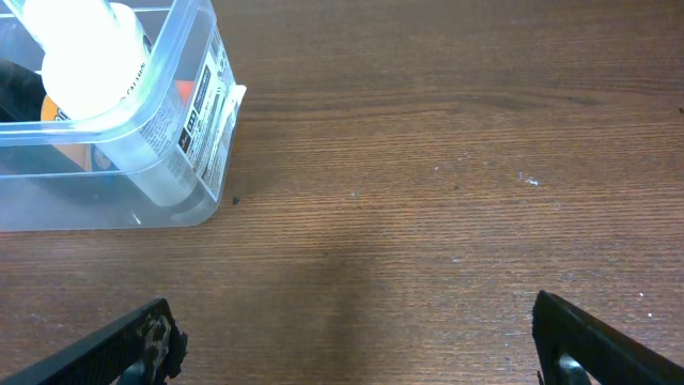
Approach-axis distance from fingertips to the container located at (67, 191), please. The container located at (67, 191): 87 millimeters.
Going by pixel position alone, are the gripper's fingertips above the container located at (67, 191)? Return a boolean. False.
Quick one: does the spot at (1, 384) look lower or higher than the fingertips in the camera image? In the camera image, the spot at (1, 384) appears lower than the fingertips.
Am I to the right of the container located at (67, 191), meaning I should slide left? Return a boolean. True
